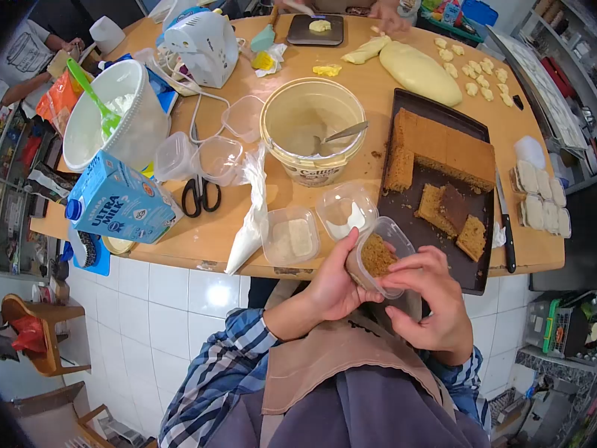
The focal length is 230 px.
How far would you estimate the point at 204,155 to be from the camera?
1.252 feet

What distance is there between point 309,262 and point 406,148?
0.242m

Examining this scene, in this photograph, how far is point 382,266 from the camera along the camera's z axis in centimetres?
25.8

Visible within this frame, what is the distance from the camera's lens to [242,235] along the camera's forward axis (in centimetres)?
32.1

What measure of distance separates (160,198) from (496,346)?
1709mm

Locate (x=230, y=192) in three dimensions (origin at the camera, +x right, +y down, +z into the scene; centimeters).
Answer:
(-11.7, -5.4, 38.0)

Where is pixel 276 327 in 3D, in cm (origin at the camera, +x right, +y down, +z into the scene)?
(-3.1, 14.2, 29.2)

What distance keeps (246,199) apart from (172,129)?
0.247 meters

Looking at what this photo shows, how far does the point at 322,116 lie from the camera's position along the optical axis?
0.338m

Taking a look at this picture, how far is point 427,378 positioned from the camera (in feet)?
0.600

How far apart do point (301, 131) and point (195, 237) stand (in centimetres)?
25.4

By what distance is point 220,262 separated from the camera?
36.1 cm

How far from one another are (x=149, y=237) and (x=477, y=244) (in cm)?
57.4

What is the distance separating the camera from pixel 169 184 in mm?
388

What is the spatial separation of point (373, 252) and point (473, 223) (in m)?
0.230

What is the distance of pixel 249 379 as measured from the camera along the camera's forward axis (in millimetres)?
203

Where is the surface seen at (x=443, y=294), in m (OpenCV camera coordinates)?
(0.128, 0.063, 0.167)

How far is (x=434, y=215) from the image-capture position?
314 millimetres
